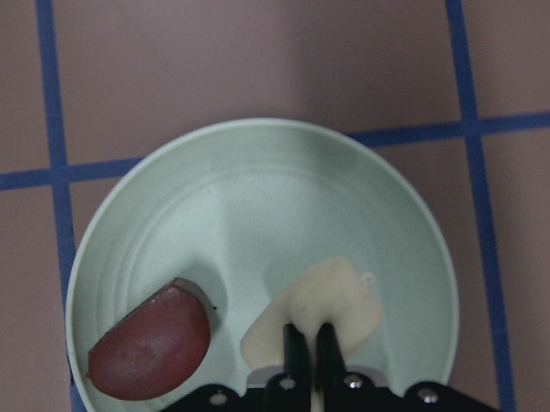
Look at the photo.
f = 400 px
> How far into the scene is the pale green plate at <258, 198>, counting from the camera?
About 0.224 meters.
> Estimate depth: the spot at <148, 136>.
About 0.228 meters.
> What's the spatial distance between the cream-white bun at <331, 299> and the dark reddish-brown bun at <151, 347>?
About 0.090 meters.
> Which is closer: the spot at <467, 258>, the dark reddish-brown bun at <151, 347>?
The dark reddish-brown bun at <151, 347>.
> Estimate depth: the cream-white bun at <331, 299>.
About 0.203 meters.
> What depth would a depth sensor at the camera report for the spot at <501, 398>?
About 0.226 meters.
> So how far is the pale green plate at <258, 198> from the spot at <535, 93>?
About 0.175 meters.
